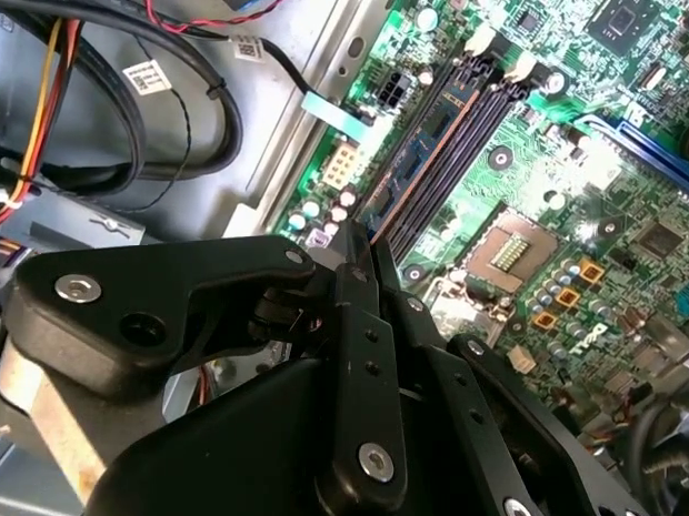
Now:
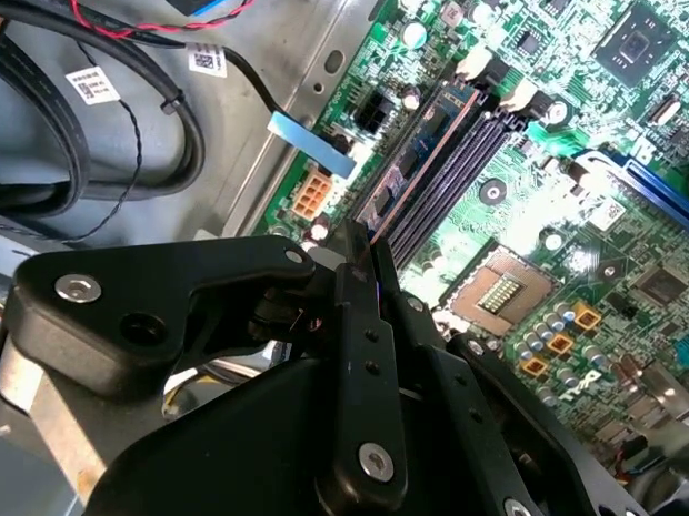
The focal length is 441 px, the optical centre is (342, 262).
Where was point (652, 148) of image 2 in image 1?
[643, 111]
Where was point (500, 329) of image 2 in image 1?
[512, 285]
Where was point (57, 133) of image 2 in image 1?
[122, 118]
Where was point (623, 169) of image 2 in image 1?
[617, 130]
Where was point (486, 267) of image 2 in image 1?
[497, 228]
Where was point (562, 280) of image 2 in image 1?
[567, 237]
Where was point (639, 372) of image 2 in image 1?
[642, 322]
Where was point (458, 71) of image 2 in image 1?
[466, 49]
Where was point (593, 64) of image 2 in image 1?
[586, 38]
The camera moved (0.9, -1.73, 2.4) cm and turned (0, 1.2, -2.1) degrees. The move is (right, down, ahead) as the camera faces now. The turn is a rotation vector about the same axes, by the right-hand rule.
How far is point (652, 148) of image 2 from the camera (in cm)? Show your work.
Same point in image 1: (643, 111)
Lens distortion: small
With the camera's turn undone = (643, 111) rotated by (0, -1.2, 2.1) degrees = (635, 124)
Shift in y = 124 − 148 = -24 px
Pixels from centre = 124 − 262 = -138 px
Depth = (focal length × move down − pixels from centre × move ahead) / shift = (441 × (-1.73) − (-138) × 2.4) / (-24) = (-762.93 − (-331.2)) / (-24) = -431.73 / (-24) = 18.0 cm
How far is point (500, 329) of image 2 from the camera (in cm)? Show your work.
Same point in image 1: (512, 285)
Lens distortion: small
With the camera's turn undone = (512, 285) rotated by (0, -1.2, 2.1) degrees = (501, 291)
Shift in y = 291 − 329 = -38 px
Pixels from centre = 291 − 262 = 29 px
Depth = (focal length × move down − pixels from centre × move ahead) / shift = (441 × (-1.73) − 29 × 2.4) / (-38) = (-762.93 − 69.6) / (-38) = -832.53 / (-38) = 21.9 cm
